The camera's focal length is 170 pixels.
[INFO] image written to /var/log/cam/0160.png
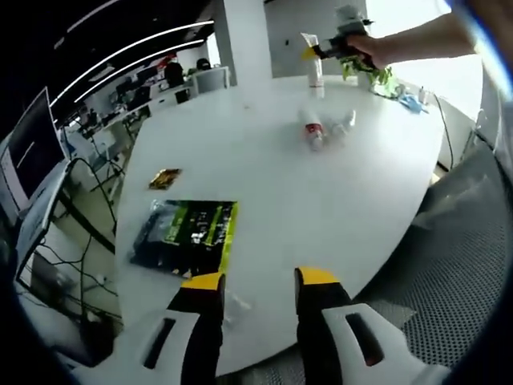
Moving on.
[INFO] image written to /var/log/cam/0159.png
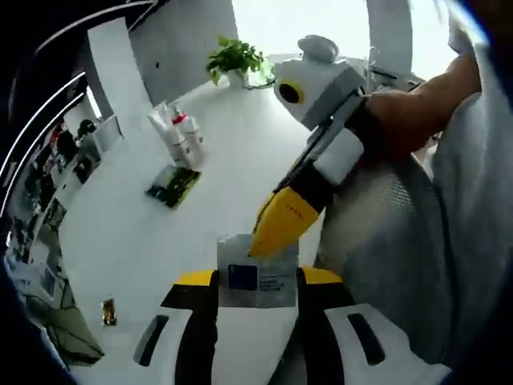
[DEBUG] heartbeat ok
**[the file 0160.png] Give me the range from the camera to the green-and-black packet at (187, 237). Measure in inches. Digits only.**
7.9

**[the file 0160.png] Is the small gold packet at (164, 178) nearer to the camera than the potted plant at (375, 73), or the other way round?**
small gold packet

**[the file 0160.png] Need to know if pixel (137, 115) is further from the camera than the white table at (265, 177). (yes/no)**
Yes.

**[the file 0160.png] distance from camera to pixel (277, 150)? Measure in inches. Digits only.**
12.7

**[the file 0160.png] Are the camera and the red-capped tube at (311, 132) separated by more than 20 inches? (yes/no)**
No.

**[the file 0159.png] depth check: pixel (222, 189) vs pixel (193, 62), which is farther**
pixel (193, 62)

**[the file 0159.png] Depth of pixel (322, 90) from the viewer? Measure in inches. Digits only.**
4.4

